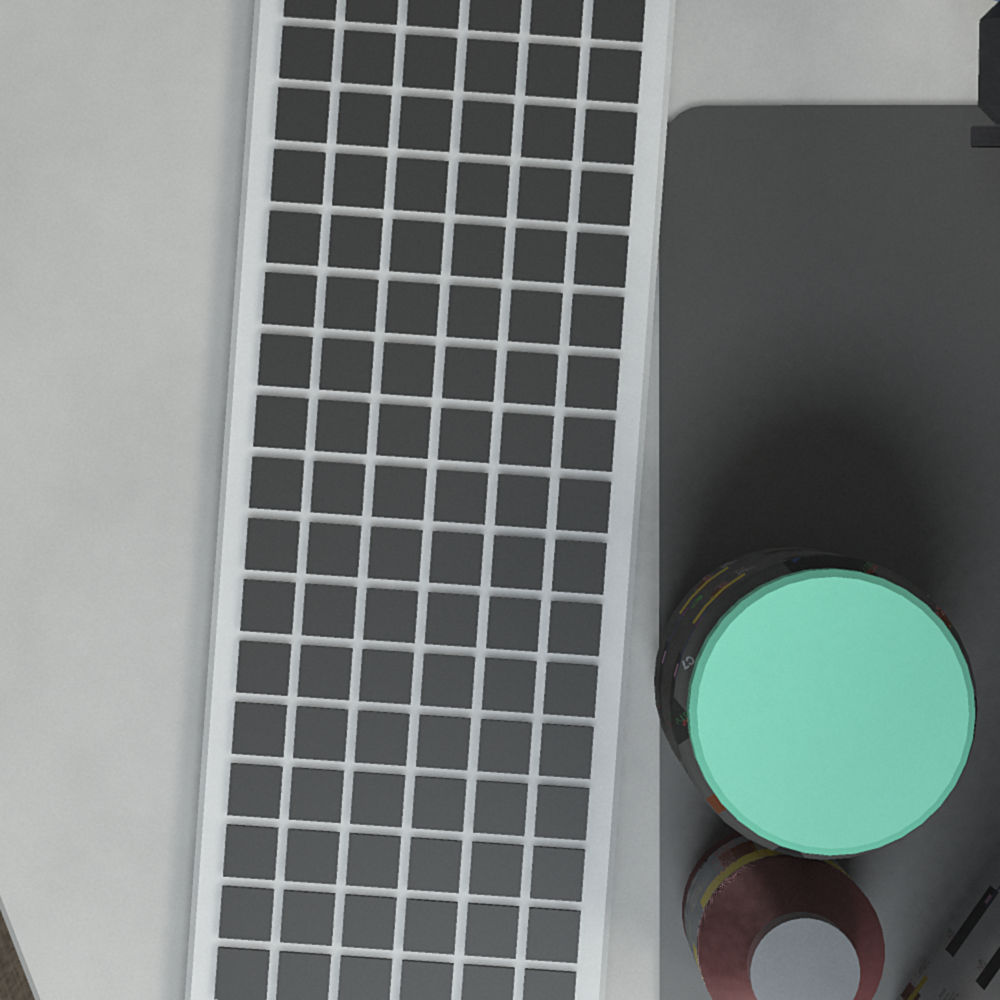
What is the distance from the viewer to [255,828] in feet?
3.15

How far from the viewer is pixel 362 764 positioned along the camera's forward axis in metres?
0.96

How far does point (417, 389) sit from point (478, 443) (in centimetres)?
2.5

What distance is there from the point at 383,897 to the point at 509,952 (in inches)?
1.67

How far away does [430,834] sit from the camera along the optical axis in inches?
37.98

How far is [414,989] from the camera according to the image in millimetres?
962

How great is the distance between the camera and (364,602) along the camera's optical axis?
0.96 meters

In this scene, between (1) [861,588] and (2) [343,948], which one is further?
(2) [343,948]

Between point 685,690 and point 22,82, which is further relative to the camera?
point 22,82

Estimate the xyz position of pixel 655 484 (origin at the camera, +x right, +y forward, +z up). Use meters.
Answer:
(0.049, 0.978, 0.005)

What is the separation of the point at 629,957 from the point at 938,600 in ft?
0.49

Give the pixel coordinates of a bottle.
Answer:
[780,926]

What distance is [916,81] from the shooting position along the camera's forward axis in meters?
0.98

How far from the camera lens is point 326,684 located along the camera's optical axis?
961 millimetres

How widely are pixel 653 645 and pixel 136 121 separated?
0.23 metres

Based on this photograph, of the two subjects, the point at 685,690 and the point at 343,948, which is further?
the point at 343,948

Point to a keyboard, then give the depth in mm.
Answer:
[430, 499], 964 mm

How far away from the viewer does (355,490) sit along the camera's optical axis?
3.153 feet

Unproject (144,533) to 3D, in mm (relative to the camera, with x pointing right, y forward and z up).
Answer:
(-112, 978, -11)
